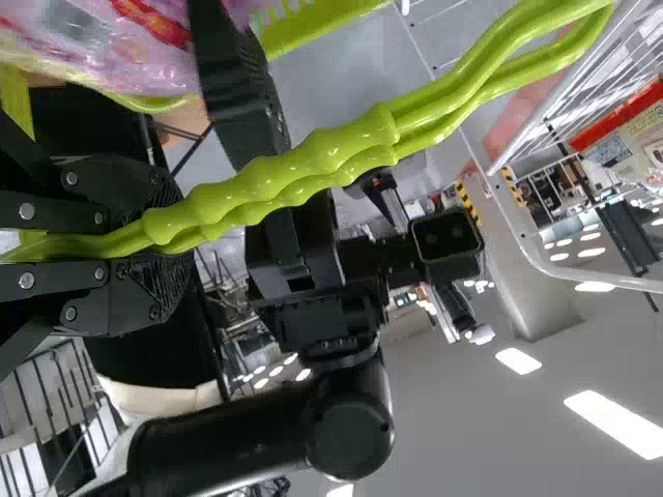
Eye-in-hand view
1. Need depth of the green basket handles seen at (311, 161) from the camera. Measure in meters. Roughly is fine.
I'd estimate 0.13 m.
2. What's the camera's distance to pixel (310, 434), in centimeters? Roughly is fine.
It's 32 cm away.
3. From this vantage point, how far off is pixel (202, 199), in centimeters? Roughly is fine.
Roughly 14 cm.
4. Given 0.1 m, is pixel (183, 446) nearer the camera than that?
Nope.
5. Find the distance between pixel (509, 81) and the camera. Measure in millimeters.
About 129 mm.
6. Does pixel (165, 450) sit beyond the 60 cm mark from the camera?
Nope.
